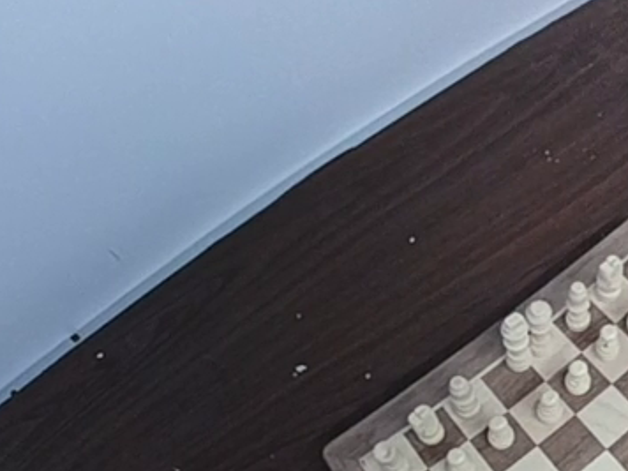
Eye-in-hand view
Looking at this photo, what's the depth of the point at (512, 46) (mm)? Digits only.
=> 594
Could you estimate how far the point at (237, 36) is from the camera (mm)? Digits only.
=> 495
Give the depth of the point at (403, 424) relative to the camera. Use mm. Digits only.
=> 364
